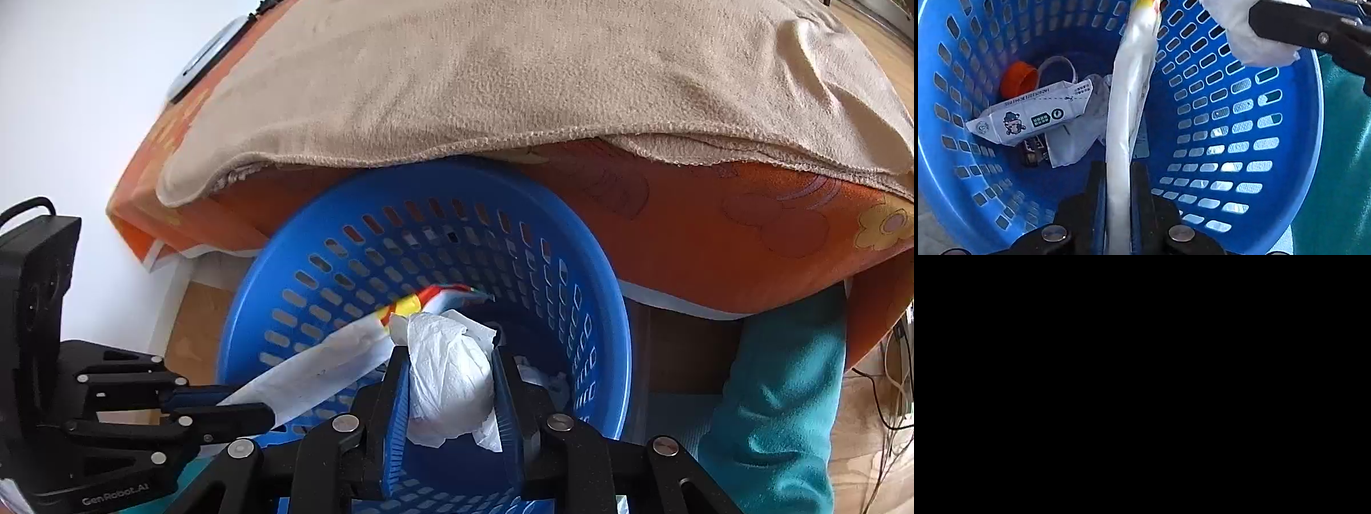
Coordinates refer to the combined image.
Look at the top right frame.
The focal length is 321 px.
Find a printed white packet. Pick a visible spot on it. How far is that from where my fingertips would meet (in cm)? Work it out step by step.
Where the fingertips would meet: pixel (1116, 173), depth ≈ 13.1 cm
Printed white packet: pixel (1033, 117), depth ≈ 23.3 cm
Forward = object depth − fingertip depth = 23.3 − 13.1 = 10.2 cm
Right of the fingertips ≈ -6.2 cm
Down from the fingertips ≈ -1.4 cm
Straight-line distance = √(forward² + right² + down²) = √(10.2² + (-6.2)² + (-1.4)²) = 12.0 cm
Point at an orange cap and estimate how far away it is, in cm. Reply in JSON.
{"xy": [1018, 76], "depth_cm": 34.4}
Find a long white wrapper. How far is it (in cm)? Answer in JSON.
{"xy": [1131, 100], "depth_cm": 13.2}
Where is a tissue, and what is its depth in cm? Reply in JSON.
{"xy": [1236, 3], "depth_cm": 14.5}
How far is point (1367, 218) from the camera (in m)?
0.219
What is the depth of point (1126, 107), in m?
0.127
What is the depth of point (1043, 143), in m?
0.346
